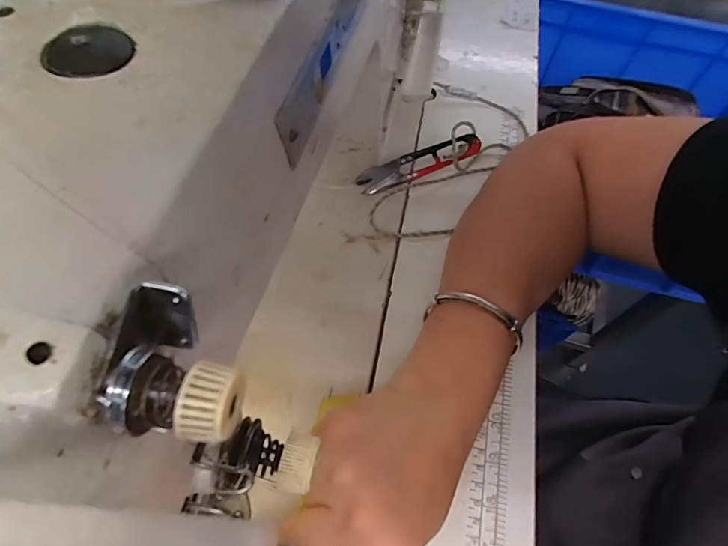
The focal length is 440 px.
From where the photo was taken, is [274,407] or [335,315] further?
[335,315]

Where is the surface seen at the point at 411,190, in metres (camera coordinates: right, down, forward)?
(0.040, -0.070, 0.376)

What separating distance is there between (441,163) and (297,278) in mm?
158

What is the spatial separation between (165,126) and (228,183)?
21mm

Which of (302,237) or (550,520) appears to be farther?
(550,520)

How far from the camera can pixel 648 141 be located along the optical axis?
277mm

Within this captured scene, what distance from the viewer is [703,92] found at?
681mm

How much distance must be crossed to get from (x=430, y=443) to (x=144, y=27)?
0.662 ft

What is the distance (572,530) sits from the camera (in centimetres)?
38.1

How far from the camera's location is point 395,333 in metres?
0.326

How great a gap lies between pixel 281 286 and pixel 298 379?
0.071 m

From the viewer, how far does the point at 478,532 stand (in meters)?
0.260

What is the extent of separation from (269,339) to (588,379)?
959 mm

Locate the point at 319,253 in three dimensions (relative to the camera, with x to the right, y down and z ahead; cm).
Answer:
(-3.5, -1.5, 35.0)

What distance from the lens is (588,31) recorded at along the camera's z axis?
2.162ft

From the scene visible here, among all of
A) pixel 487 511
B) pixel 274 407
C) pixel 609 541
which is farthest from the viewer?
pixel 609 541

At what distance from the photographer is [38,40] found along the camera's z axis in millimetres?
118

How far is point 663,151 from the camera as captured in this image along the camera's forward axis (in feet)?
0.875

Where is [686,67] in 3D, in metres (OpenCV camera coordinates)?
(0.492, -0.314, 0.665)

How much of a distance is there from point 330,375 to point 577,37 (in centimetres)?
65.3

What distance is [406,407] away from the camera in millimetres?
232

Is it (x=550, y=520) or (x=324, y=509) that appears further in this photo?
(x=550, y=520)

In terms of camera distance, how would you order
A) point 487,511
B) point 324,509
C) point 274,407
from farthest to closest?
point 274,407 > point 487,511 > point 324,509
